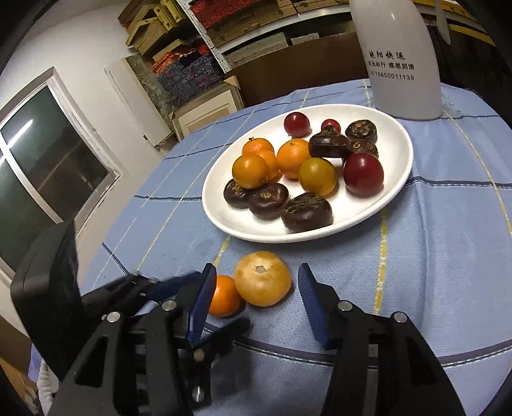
<question>Suppose the right side of the image were blacked out. Would the red cherry tomato at (363, 172) be hidden?</question>
<answer>yes</answer>
<question>To grab the red cherry tomato at (363, 172) from the side while staying clear of the orange-yellow tomato at (262, 277), approach from its right or left side, camera's view?</question>
<answer>right</answer>
<question>Using top-left origin pixel coordinates, which of the orange-yellow tomato at (262, 277) or the red cherry tomato at (363, 172) has the maximum vertical coordinate?</question>
<answer>the orange-yellow tomato</answer>
